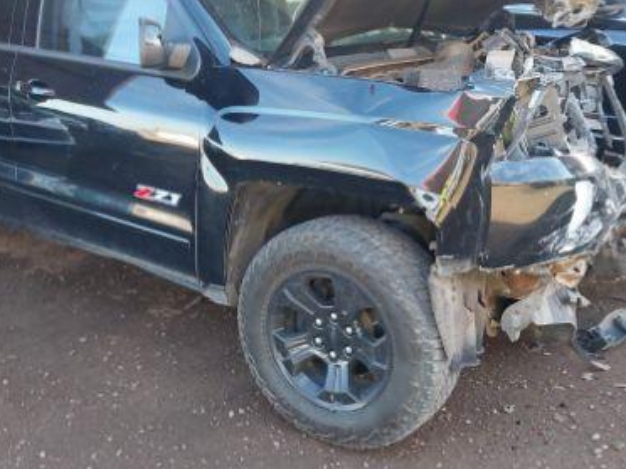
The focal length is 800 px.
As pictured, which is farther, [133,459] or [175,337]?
[175,337]

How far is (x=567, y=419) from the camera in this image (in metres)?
3.20

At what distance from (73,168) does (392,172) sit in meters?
1.54

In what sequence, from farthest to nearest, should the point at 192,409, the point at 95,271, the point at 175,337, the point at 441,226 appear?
the point at 95,271 → the point at 175,337 → the point at 192,409 → the point at 441,226

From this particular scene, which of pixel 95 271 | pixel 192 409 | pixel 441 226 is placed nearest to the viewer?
pixel 441 226

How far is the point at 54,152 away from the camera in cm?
346

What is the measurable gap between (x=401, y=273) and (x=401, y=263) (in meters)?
0.04

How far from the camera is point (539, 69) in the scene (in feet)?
11.2

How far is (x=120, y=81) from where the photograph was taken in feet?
10.4

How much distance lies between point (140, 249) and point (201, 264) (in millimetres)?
353

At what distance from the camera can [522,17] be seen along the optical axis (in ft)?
18.0

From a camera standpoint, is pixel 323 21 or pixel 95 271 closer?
pixel 323 21

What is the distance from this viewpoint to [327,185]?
8.99 feet

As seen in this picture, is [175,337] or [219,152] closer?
[219,152]

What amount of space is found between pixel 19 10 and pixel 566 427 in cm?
291

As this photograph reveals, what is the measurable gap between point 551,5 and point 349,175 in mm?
1460

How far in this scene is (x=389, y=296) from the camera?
2714 mm

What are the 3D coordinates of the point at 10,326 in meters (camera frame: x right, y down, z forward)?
(-1.52, 0.47, 3.93)

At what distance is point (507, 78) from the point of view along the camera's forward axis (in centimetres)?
289

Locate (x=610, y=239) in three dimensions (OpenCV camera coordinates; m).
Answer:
(1.21, 0.02, 3.44)

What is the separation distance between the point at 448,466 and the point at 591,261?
109 centimetres

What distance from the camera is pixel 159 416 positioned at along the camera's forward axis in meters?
3.21

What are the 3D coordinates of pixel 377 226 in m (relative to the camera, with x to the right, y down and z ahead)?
(0.23, -0.03, 2.87)
